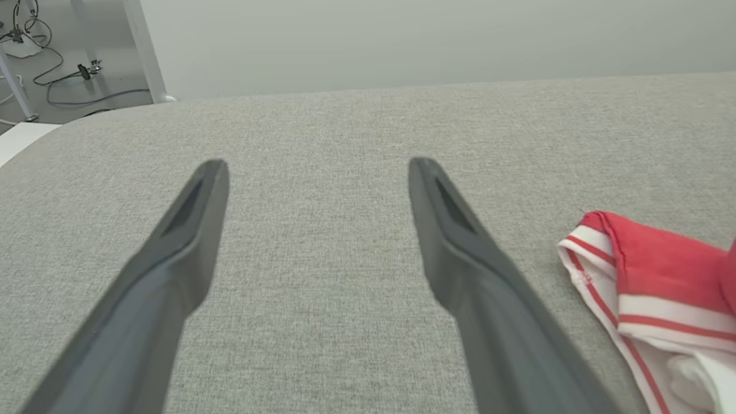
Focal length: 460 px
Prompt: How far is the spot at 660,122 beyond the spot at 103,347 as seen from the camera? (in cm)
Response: 30.3 cm

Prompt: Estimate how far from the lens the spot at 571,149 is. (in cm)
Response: 33.9 cm

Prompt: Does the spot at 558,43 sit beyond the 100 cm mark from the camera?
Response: no

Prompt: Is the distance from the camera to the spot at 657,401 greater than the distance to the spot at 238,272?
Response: no

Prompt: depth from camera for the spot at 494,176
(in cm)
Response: 31.6 cm

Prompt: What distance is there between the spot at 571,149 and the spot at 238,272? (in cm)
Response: 24.1 cm

